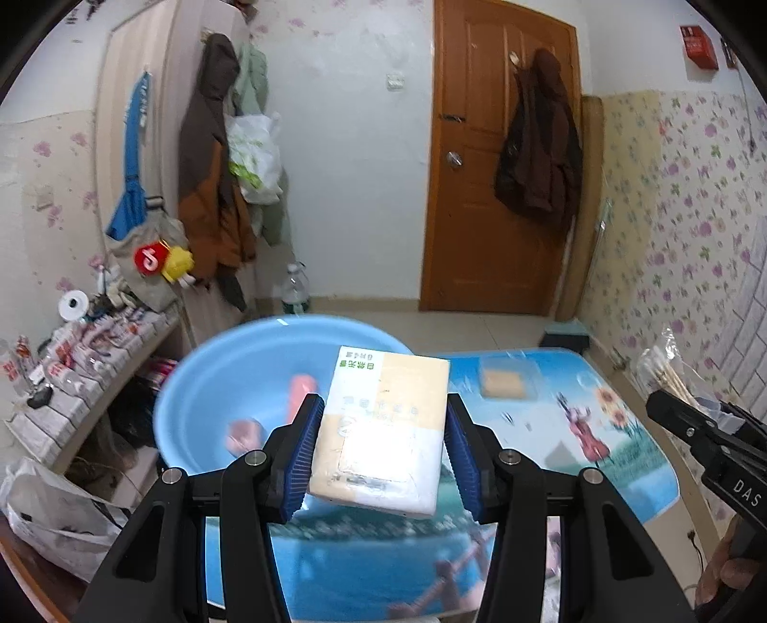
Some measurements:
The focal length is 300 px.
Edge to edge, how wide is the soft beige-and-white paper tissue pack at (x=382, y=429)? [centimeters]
4.5 cm
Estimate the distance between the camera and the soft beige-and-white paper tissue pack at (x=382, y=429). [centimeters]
10.1 cm
